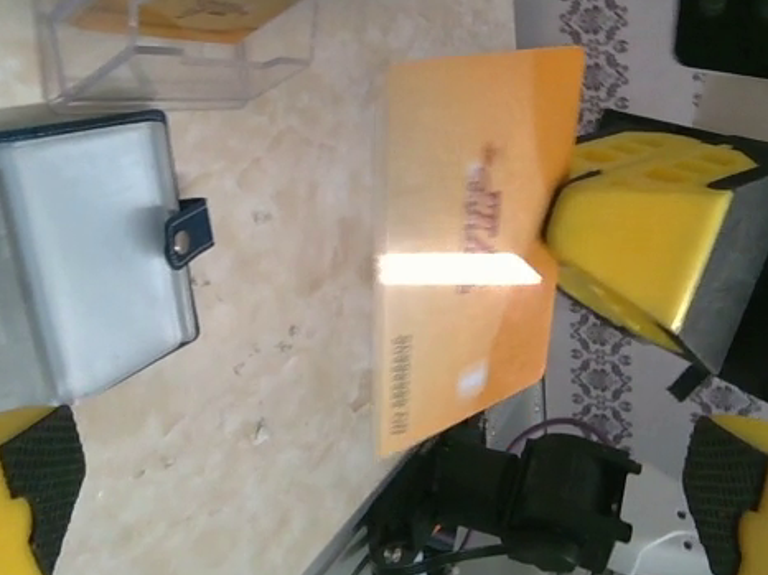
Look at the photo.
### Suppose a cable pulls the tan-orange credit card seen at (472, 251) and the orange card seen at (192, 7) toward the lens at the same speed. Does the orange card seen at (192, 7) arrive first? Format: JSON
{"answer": "no"}

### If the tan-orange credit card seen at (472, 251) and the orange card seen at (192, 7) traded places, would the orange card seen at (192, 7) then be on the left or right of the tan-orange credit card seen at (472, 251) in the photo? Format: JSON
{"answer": "right"}

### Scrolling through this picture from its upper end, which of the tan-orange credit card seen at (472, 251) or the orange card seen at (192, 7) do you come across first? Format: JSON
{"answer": "the orange card"}

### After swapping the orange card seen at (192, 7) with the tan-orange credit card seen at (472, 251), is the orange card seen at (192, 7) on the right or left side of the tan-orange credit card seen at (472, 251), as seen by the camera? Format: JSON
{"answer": "right"}

